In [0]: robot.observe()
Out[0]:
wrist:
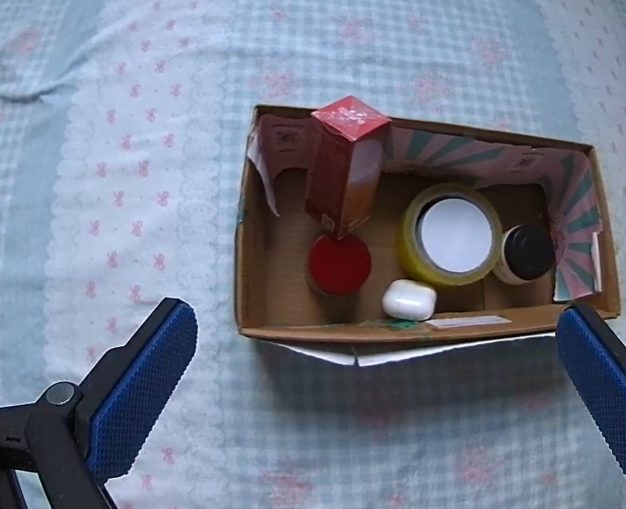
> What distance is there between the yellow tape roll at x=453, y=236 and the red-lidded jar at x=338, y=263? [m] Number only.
0.106
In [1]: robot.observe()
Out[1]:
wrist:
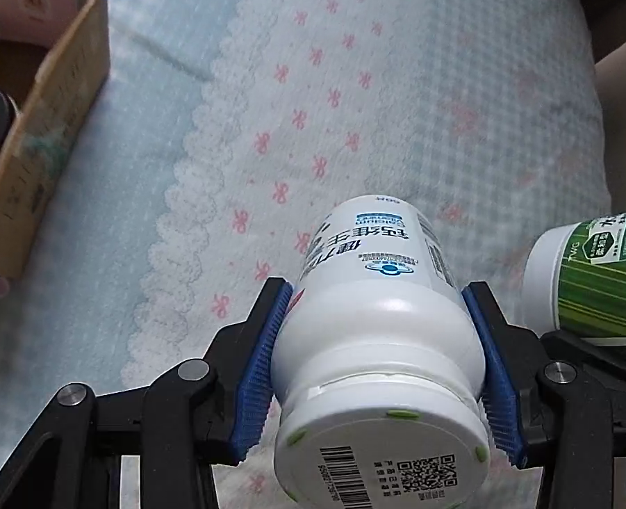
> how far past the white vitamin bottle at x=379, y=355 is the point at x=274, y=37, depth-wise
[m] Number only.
0.238
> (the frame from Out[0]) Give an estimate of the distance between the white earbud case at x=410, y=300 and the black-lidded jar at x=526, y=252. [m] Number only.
0.120
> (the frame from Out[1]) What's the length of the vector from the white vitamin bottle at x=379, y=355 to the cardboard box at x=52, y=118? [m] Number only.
0.216
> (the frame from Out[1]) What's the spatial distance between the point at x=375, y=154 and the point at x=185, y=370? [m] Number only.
0.289
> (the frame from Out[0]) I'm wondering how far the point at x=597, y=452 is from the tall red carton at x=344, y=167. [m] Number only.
0.413
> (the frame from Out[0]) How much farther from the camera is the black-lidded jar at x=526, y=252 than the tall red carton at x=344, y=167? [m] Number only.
0.064
